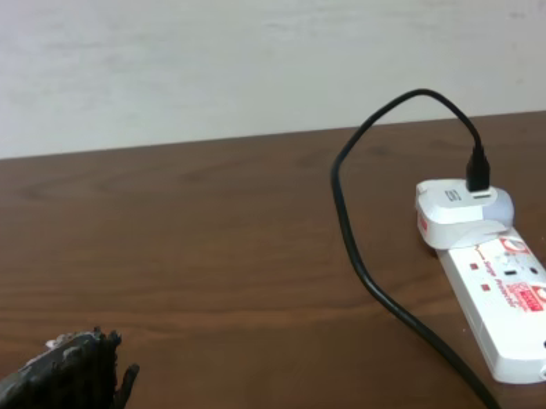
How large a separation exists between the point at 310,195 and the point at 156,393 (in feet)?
0.803

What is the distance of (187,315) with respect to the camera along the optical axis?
0.345 metres

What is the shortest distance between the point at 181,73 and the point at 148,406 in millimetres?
415

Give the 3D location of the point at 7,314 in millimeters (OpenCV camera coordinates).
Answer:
(-207, 87, 377)

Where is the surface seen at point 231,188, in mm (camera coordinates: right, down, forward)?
(-44, -17, 501)

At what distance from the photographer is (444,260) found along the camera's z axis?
0.337m

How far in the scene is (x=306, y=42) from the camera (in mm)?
550

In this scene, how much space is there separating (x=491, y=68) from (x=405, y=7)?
0.141m

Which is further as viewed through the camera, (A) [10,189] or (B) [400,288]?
(A) [10,189]

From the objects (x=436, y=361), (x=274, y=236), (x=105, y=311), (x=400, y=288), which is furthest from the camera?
(x=274, y=236)

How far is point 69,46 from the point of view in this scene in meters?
0.568

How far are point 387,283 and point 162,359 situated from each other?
17.0cm

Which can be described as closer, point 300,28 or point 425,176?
point 425,176

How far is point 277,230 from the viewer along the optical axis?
0.424 metres

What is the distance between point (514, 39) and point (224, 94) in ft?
1.237

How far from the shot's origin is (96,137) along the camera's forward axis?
63.0cm

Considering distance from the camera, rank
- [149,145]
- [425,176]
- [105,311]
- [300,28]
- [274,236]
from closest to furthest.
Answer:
[105,311], [274,236], [425,176], [300,28], [149,145]

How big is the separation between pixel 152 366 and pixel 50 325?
103 mm

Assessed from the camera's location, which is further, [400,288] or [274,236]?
[274,236]

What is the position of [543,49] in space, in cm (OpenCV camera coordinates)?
(34.7, -20.0, 53.5)

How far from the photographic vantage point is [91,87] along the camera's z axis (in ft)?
1.948

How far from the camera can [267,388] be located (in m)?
0.279

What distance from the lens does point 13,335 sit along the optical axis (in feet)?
1.169
